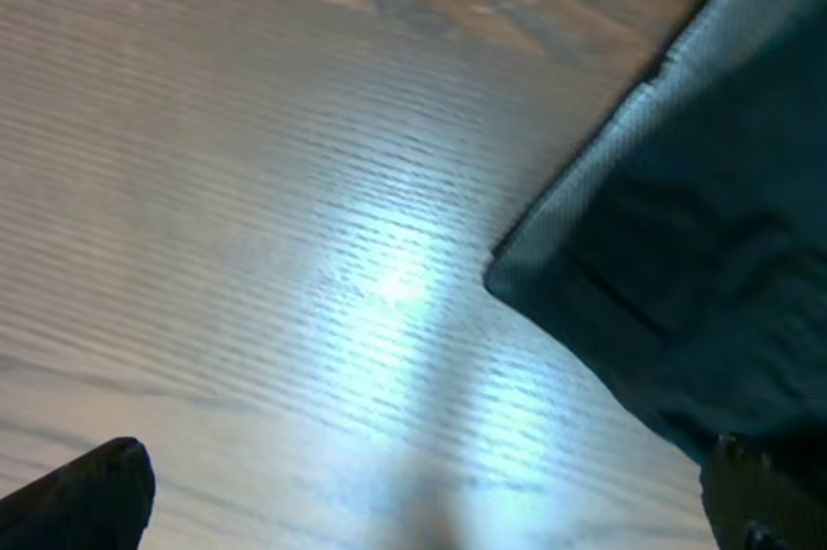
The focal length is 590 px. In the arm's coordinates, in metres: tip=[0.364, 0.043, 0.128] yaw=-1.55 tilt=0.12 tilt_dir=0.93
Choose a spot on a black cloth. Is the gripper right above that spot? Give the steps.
Black cloth: at (766, 284)
Where the gripper would land: (462, 215)
Gap right in the image ≈ 0.116 m
Gap up in the image ≈ -0.021 m
Image right, in the arm's axes = (cos(yaw), sin(yaw)) = (cos(-1.55), sin(-1.55)) = (0.021, -1.000)
Image up, in the arm's axes = (-sin(yaw), cos(yaw)) = (1.000, 0.021)
Move = gap right * image right + gap up * image up = 0.116 * (0.021, -1.000) + (-0.021) * (1.000, 0.021) = (-0.019, -0.116) m
New position = tip + move = (0.364, 0.043) + (-0.019, -0.116) = (0.345, -0.073) m
Length of the move = sqrt((-0.019)^2 + (-0.116)^2) = 0.118 m
Lined up (within 0.02 m)? 0.118 >= 0.02, so no
